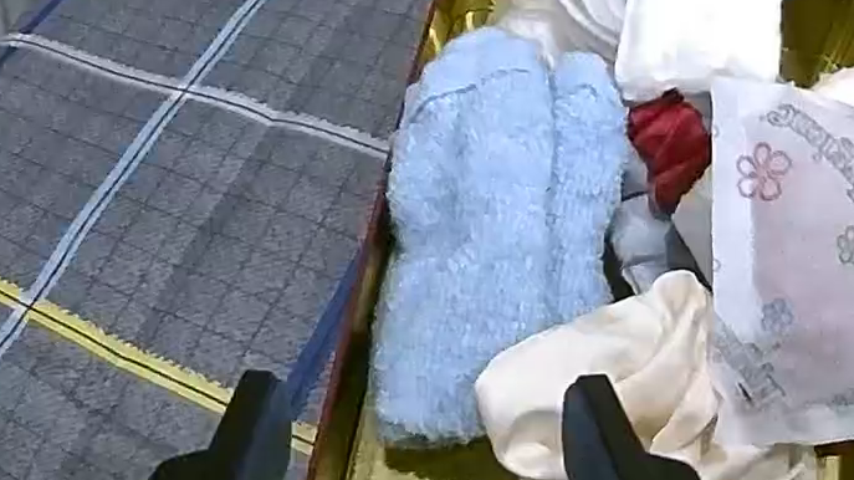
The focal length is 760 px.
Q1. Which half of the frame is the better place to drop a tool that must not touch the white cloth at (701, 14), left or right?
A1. left

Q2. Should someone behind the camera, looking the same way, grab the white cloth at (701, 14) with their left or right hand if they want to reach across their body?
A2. left

